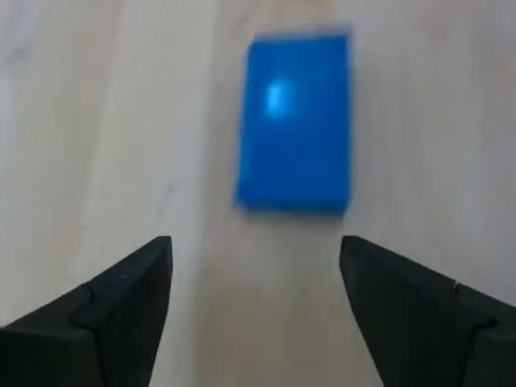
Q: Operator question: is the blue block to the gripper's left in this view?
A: no
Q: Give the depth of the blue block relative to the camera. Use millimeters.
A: It's about 113mm away.
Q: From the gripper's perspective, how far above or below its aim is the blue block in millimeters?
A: Moving 31mm up aligns it.
